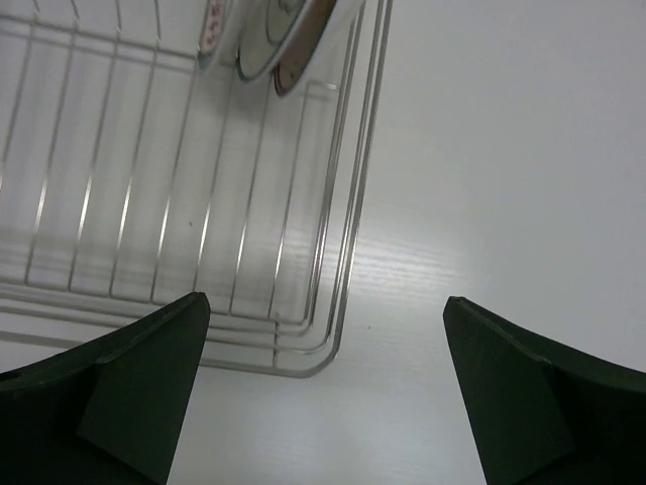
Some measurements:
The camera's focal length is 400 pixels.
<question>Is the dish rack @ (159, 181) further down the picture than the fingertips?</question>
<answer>no</answer>
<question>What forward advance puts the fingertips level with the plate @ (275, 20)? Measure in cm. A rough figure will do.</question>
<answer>around 20 centimetres</answer>
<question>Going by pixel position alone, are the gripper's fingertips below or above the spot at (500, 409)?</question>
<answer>above</answer>
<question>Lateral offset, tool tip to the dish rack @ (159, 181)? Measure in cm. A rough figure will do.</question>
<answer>left by 14 centimetres</answer>
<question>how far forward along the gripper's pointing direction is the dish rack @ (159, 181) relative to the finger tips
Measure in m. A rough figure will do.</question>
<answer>around 0.17 metres</answer>
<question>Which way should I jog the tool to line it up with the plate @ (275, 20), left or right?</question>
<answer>left</answer>
